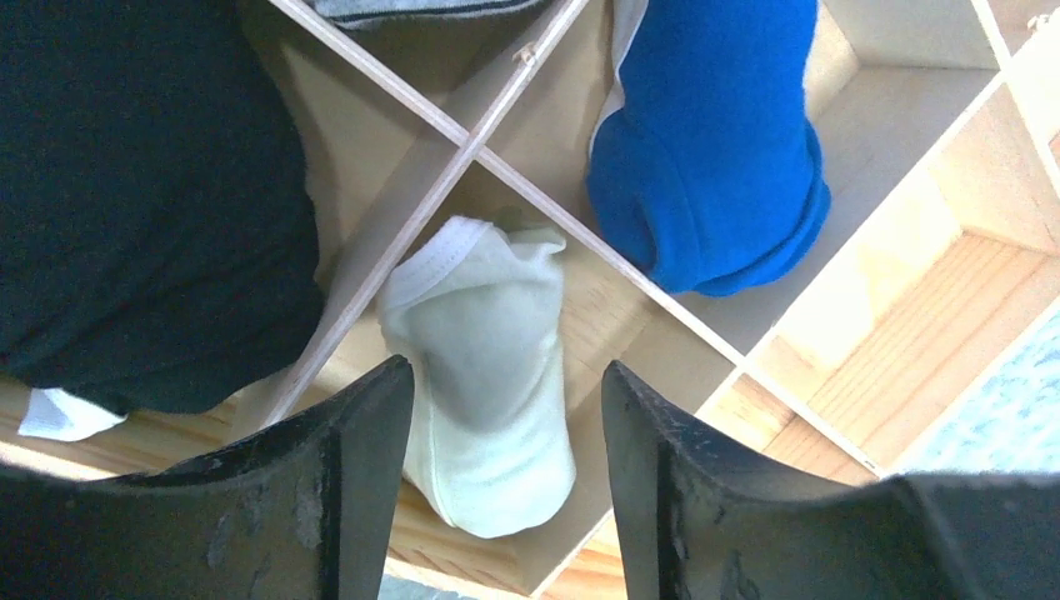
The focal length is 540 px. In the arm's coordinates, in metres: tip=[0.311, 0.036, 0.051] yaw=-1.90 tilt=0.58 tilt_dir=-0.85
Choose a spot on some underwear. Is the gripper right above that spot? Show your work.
Underwear: at (481, 363)
Spot straight below the gripper: (506, 366)
Error right in the image ≈ -0.007 m
Error up in the image ≈ 0.003 m
Image right, in the arm's axes = (cos(yaw), sin(yaw)) = (cos(-1.90), sin(-1.90)) = (-0.323, -0.946)
Image up, in the arm's axes = (-sin(yaw), cos(yaw)) = (0.946, -0.323)
Move = error right · image right + error up · image up = -0.007 · (-0.323, -0.946) + 0.003 · (0.946, -0.323) = (0.005, 0.006) m
New position = tip + move = (0.311, 0.036) + (0.005, 0.006) = (0.316, 0.042) m
Distance to move = √(0.005² + 0.006²) = 0.008 m
Lined up (within 0.02 m)? 0.008 < 0.02, so yes
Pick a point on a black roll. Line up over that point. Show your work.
Black roll: at (138, 213)
Spot straight below the gripper: (506, 366)
Error right in the image ≈ -0.073 m
Error up in the image ≈ 0.051 m
Image right, in the arm's axes = (cos(yaw), sin(yaw)) = (cos(-1.90), sin(-1.90)) = (-0.323, -0.946)
Image up, in the arm's axes = (-sin(yaw), cos(yaw)) = (0.946, -0.323)
Move = error right · image right + error up · image up = -0.073 · (-0.323, -0.946) + 0.051 · (0.946, -0.323) = (0.072, 0.053) m
New position = tip + move = (0.311, 0.036) + (0.072, 0.053) = (0.383, 0.089) m
Distance to move = √(0.072² + 0.053²) = 0.089 m
Already lined up (within 0.02 m)? 0.089 ≥ 0.02, so no
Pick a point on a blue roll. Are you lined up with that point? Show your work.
Blue roll: at (714, 150)
Spot straight below the gripper: (506, 366)
Error right in the image ≈ 0.051 m
Error up in the image ≈ 0.059 m
Image right, in the arm's axes = (cos(yaw), sin(yaw)) = (cos(-1.90), sin(-1.90)) = (-0.323, -0.946)
Image up, in the arm's axes = (-sin(yaw), cos(yaw)) = (0.946, -0.323)
Move = error right · image right + error up · image up = 0.051 · (-0.323, -0.946) + 0.059 · (0.946, -0.323) = (0.039, -0.067) m
New position = tip + move = (0.311, 0.036) + (0.039, -0.067) = (0.350, -0.031) m
Distance to move = √(0.039² + (-0.067)²) = 0.078 m
Lined up (within 0.02 m)? 0.078 ≥ 0.02, so no
